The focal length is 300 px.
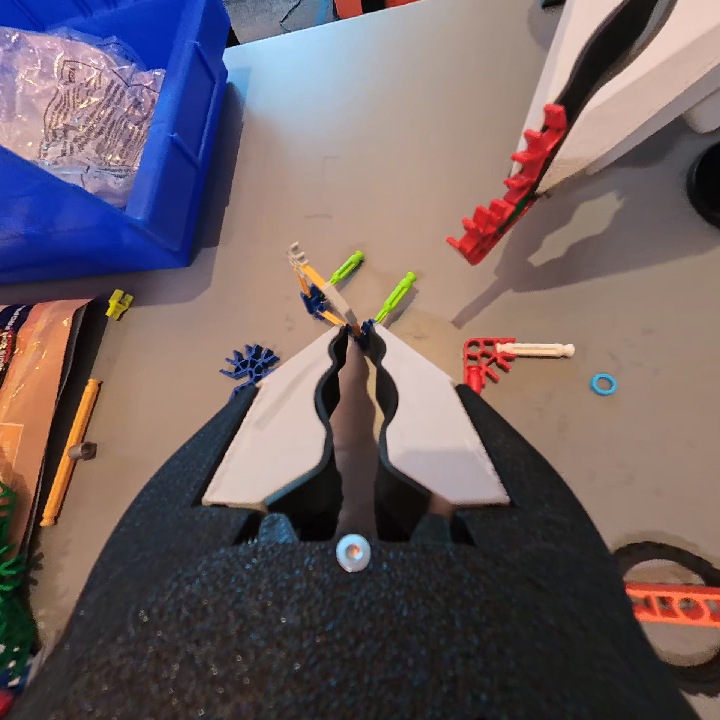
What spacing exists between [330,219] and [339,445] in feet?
0.463

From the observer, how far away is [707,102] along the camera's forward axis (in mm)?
96

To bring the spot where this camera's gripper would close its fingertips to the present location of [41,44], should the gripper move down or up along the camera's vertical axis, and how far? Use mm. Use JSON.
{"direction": "up", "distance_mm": 197}

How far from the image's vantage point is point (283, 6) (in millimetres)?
1485

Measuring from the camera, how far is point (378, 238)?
18.4 centimetres

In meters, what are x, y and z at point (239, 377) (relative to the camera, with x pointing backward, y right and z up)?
(-0.176, -0.071, -0.010)

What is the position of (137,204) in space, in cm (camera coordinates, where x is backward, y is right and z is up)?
(-16.0, -11.8, 8.2)

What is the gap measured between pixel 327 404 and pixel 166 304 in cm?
16.8

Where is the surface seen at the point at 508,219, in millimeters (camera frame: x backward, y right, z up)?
(-112, 55, 52)

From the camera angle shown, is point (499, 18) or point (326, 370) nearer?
point (326, 370)

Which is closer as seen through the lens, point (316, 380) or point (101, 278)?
point (316, 380)

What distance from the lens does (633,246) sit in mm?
151

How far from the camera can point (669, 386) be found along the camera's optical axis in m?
0.132

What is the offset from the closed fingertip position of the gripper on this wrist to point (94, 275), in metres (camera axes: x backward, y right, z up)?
(-0.071, -0.196, 0.047)

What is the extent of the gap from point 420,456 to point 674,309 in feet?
0.505

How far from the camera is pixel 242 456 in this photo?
0.073 metres

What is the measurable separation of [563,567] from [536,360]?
0.112 meters

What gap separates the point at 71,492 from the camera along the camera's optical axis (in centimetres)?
18.1

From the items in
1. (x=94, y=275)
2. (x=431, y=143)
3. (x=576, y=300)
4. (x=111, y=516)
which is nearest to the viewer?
(x=576, y=300)

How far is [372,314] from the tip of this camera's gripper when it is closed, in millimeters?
23

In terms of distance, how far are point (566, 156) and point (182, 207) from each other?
7.63 inches

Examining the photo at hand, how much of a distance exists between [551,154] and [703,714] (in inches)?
7.80

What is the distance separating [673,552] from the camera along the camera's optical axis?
0.368ft

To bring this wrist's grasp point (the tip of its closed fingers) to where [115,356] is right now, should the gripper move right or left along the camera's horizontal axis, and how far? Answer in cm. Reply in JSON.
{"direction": "left", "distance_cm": 16.4}

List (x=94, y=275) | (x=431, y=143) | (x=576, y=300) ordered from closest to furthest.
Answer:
(x=576, y=300) < (x=431, y=143) < (x=94, y=275)

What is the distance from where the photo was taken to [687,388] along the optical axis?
0.130 meters

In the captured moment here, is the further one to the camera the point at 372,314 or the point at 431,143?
the point at 431,143
